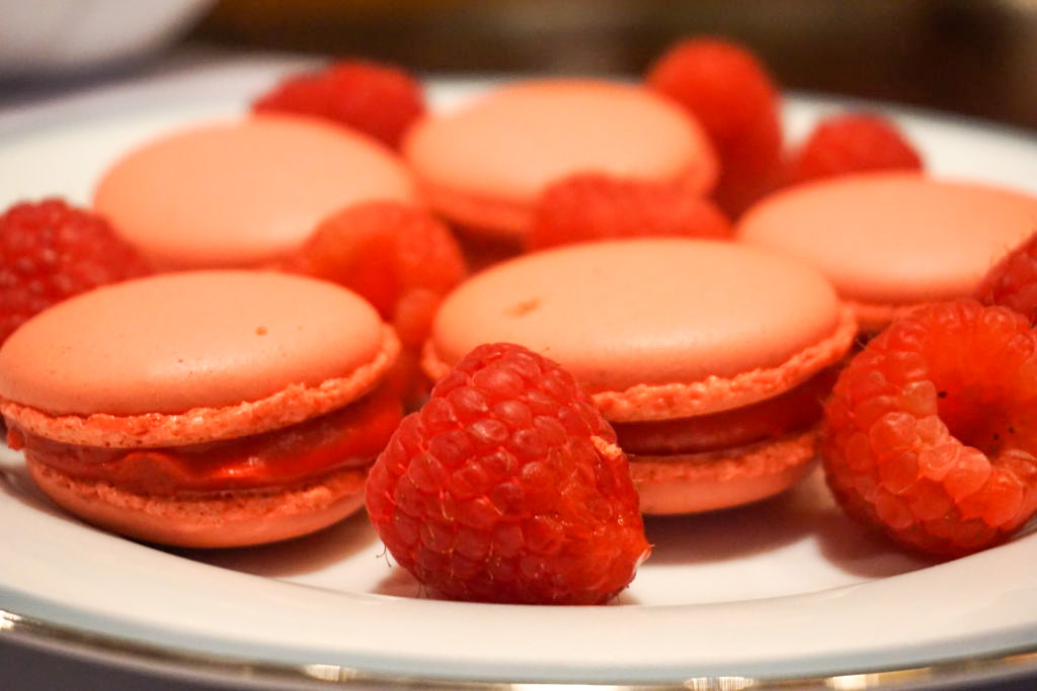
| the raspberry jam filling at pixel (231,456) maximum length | 0.040 m |
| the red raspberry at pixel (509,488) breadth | 0.024 m |
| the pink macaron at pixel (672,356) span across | 0.041 m |
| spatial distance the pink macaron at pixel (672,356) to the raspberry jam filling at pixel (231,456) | 0.047 m |
